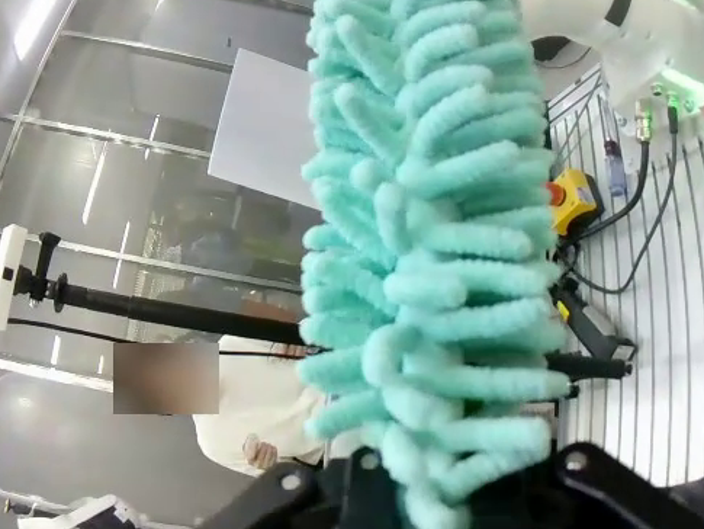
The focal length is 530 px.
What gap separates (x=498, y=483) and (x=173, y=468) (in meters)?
2.430

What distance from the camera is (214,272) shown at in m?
2.489

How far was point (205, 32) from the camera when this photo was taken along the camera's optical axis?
2783mm

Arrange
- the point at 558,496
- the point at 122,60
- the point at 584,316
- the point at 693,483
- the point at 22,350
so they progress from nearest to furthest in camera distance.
1. the point at 558,496
2. the point at 693,483
3. the point at 584,316
4. the point at 22,350
5. the point at 122,60

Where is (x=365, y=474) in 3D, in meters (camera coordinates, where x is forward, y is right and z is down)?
(0.101, 0.002, 0.042)

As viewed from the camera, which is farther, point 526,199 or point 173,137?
point 173,137

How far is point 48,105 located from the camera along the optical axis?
2323mm

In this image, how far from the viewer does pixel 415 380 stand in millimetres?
99

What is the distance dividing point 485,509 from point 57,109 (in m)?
2.845

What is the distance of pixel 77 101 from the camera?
239.7 cm

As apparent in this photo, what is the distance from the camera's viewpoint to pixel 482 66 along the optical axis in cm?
10.4

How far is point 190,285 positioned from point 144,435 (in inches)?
28.82

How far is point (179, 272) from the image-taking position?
2.424 m

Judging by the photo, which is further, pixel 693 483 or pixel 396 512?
pixel 693 483

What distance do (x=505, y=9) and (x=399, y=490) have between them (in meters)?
0.106

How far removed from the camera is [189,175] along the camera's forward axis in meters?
2.563

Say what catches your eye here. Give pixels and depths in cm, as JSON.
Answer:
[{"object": "black stand", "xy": [22, 279], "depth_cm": 33.7}]

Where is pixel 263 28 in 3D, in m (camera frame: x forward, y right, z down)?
(2.936, -0.538, -1.412)
